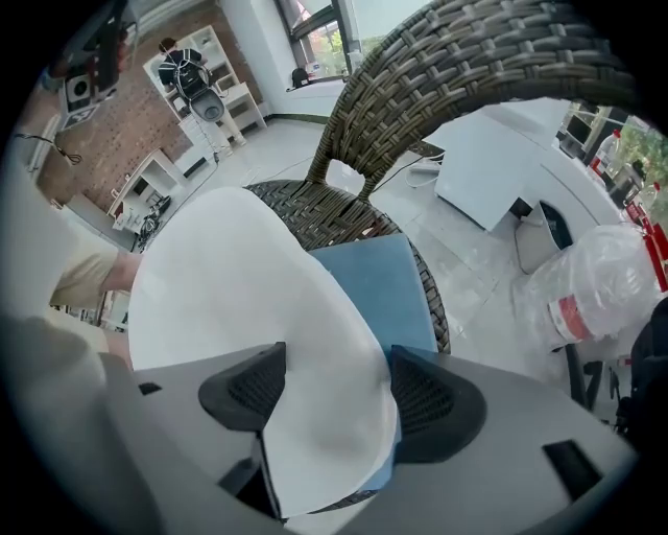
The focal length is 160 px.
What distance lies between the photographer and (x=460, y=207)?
21.51 inches

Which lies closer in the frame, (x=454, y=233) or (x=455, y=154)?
(x=455, y=154)

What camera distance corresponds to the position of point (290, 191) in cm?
18.8

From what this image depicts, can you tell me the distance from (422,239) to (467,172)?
311 mm

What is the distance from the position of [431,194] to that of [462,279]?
0.420 metres

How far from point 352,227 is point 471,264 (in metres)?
0.601

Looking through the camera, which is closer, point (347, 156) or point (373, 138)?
point (373, 138)

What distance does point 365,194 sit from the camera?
0.533ft

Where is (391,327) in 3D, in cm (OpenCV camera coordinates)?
(4.1, 4.3, 10.9)

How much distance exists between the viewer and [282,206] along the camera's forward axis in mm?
182

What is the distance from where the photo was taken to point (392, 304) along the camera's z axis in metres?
0.115

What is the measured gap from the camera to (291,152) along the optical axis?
1.066m

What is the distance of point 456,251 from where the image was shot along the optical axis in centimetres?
52.5

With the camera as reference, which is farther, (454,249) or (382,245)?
(454,249)

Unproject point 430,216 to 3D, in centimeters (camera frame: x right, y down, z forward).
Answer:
(40.4, -22.5, 60.0)

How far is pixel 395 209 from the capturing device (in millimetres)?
646

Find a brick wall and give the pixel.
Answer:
(115, 115)

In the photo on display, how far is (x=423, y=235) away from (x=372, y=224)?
53.0 cm
